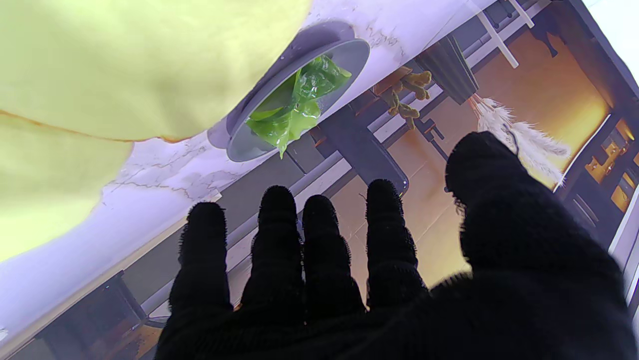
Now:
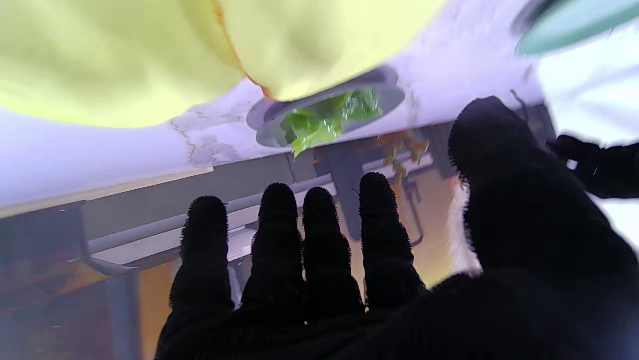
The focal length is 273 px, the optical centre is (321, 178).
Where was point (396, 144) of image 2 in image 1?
[395, 88]
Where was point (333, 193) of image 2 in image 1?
[348, 166]
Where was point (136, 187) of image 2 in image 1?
[158, 240]
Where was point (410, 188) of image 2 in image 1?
[427, 127]
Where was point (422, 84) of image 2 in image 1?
[384, 19]
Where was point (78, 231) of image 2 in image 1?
[128, 299]
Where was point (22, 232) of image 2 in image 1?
[83, 318]
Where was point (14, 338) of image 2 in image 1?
out of view
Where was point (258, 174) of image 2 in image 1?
[266, 179]
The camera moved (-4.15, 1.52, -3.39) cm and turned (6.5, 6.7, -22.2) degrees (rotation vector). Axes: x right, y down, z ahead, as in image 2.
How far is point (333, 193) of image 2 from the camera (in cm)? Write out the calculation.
In image 1: (348, 166)
Lens distortion: small
With the camera's turn undone = (348, 166) rotated by (-6.5, -6.7, 22.2) degrees = (313, 201)
Disparity in x = 313 - 333 = -20 px
Pixels from centre = 313 - 321 = -8 px
Depth = (focal length * move right - pixels from centre * move ahead) / disparity = (273 * (-4.15) - (-8) * (-3.39)) / (-20) = (-1132.95 - 27.12) / (-20) = -1160.07 / (-20) = 58.0 cm
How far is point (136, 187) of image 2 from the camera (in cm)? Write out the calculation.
In image 1: (158, 240)
Lens distortion: small
With the camera's turn undone = (158, 240) rotated by (-6.5, -6.7, 22.2) degrees = (89, 199)
Disparity in x = 89 - 136 = -47 px
Pixels from centre = 89 - 321 = -232 px
Depth = (focal length * move right - pixels from centre * move ahead) / disparity = (273 * (-4.15) - (-232) * (-3.39)) / (-47) = (-1132.95 - 786.48) / (-47) = -1919.43 / (-47) = 40.8 cm
